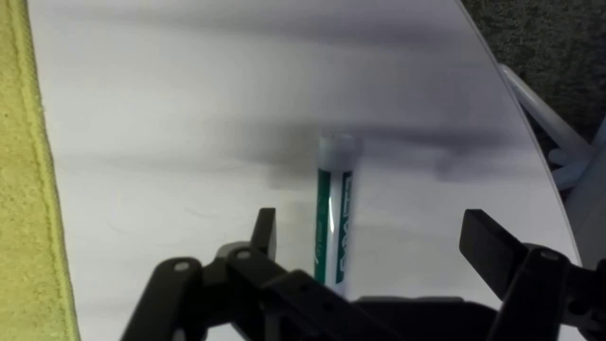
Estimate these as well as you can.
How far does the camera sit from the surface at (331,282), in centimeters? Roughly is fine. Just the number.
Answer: 21
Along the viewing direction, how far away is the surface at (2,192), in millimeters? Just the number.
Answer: 182
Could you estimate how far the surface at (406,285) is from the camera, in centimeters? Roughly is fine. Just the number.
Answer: 22
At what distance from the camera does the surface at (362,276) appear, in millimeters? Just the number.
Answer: 218
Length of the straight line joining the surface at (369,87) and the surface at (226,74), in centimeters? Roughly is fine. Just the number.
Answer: 7
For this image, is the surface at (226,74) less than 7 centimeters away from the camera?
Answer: No.
